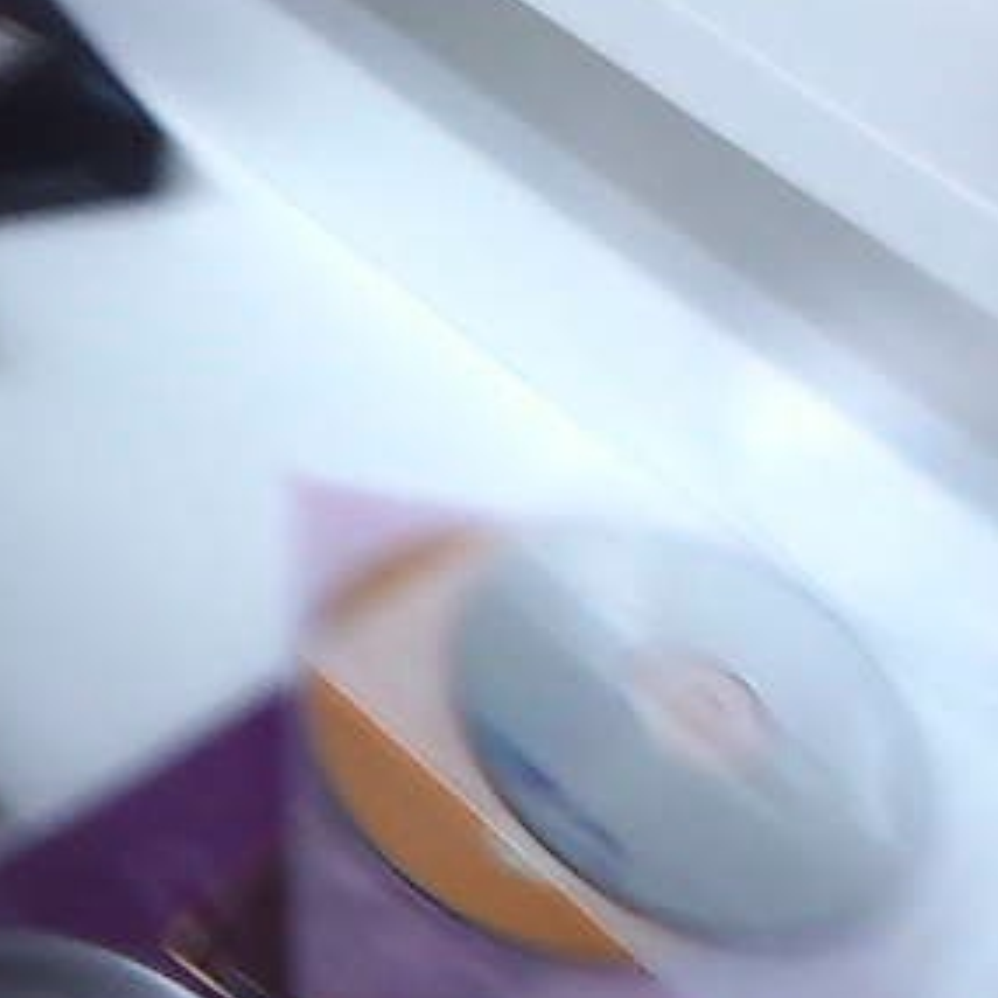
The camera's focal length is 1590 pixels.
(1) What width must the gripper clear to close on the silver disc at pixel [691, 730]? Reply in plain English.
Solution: To grasp the silver disc at pixel [691, 730], the gripper must open about 11.4cm.
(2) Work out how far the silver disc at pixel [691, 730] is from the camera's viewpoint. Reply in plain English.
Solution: The z-distance from the camera to the silver disc at pixel [691, 730] is 36.3cm.
